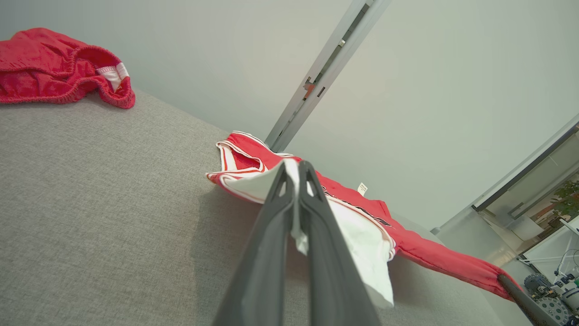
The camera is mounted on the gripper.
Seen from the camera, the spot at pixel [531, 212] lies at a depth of 127.3 inches.
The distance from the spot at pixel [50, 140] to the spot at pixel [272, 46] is 20.3 inches.
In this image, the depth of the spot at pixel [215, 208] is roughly 10.0 inches.
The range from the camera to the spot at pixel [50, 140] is 8.2 inches.
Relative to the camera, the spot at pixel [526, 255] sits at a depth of 105.8 inches.
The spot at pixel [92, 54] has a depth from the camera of 10.9 inches.
